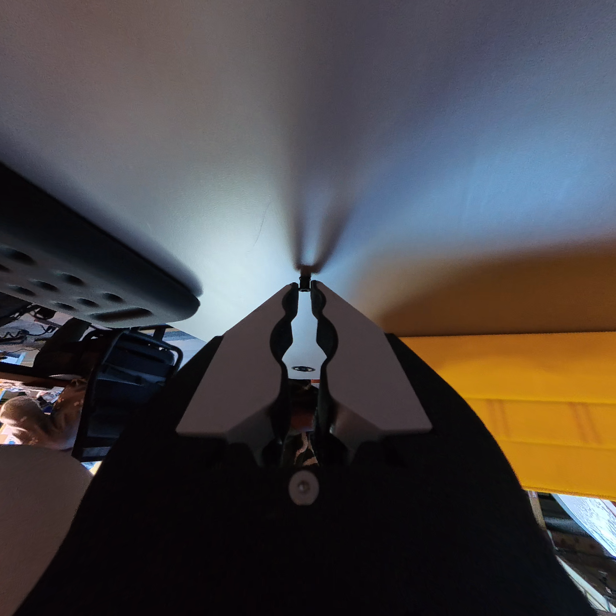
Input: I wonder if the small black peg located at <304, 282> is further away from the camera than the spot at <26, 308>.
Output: No.
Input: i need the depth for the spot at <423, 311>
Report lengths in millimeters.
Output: 181 millimeters.
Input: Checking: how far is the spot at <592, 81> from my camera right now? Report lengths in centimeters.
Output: 6.2 centimeters.
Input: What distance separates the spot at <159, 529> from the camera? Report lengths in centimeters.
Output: 4.5 centimeters.
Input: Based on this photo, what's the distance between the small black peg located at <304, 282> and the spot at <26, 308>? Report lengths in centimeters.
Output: 182.1 centimeters.
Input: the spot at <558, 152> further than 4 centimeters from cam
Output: Yes.
